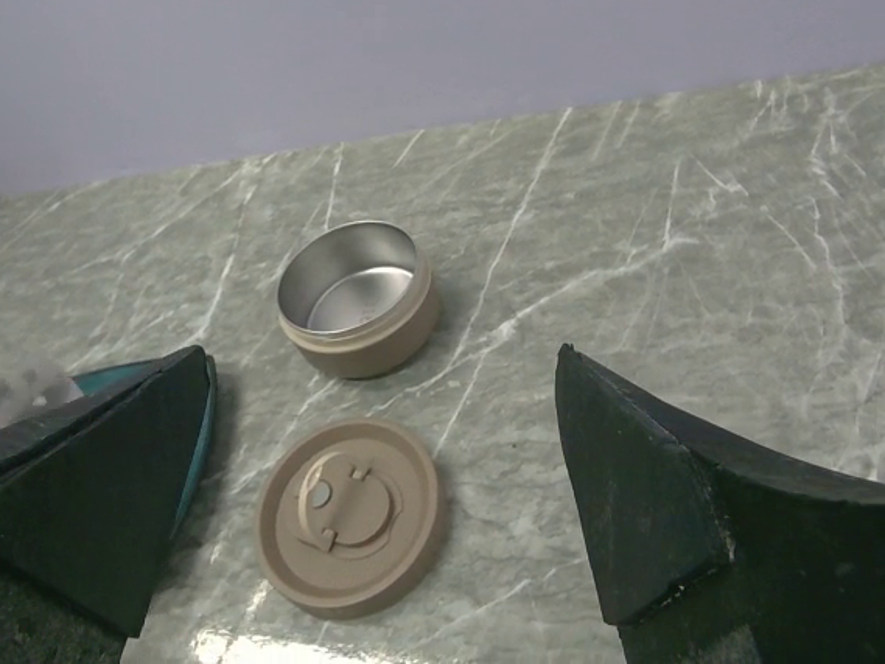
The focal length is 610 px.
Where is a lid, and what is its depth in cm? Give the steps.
Pixel: (350, 524)
Opposite edges: (350, 422), (350, 616)
Size in the image = 616 - 422 = 194 px
Real size ≈ 11.3 cm
Depth = focal length * real size / size in the image = 610 * 11.3 / 194 = 35.5 cm
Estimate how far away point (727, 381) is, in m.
0.357
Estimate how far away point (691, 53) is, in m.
0.536
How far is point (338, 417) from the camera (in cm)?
42.3
